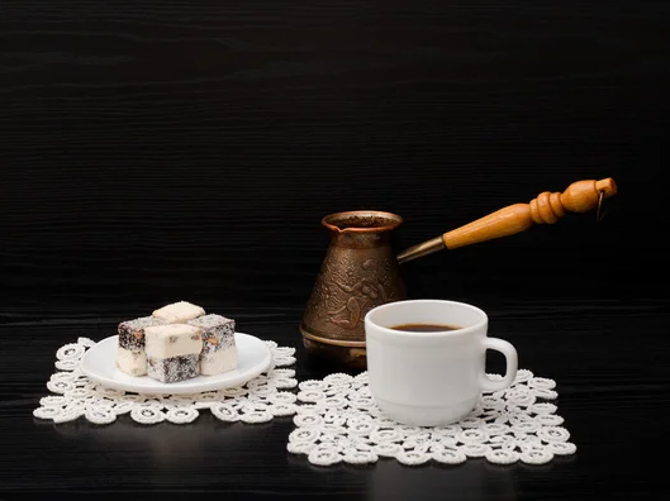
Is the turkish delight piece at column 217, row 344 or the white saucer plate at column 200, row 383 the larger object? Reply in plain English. I'd go with the white saucer plate.
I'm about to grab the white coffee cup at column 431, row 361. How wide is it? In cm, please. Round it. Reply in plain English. I'd put it at 10 centimetres.
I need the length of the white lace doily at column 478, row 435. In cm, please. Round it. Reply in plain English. Probably 19 centimetres.
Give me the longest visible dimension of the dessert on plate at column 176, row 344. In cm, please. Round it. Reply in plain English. About 8 centimetres, I think.
